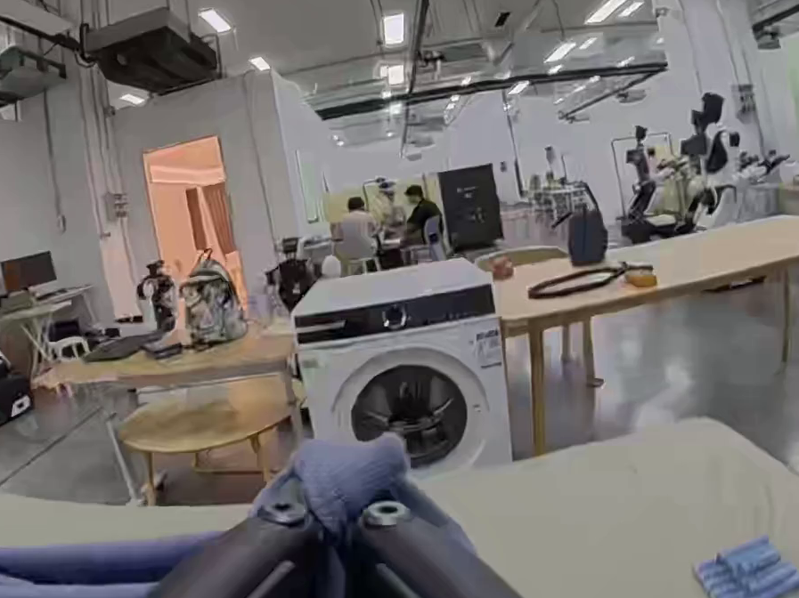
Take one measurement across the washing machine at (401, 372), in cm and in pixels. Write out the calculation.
Actual size ~ 58.8 cm
Opposite edges: (304, 388), (502, 357)
Size in the image = sqrt((502 - 304)**2 + (388 - 357)**2) = 200 px
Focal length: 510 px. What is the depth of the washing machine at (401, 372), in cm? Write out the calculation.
Depth = focal length * actual size / size in the image = 510 * 58.8 / 200 = 149.9 cm
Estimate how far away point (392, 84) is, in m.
9.213
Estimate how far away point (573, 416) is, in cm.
223.4
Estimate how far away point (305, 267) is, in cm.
287.2
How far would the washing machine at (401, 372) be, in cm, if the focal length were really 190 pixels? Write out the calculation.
Depth = focal length * actual size / size in the image = 190 * 58.8 / 200 = 55.9 cm
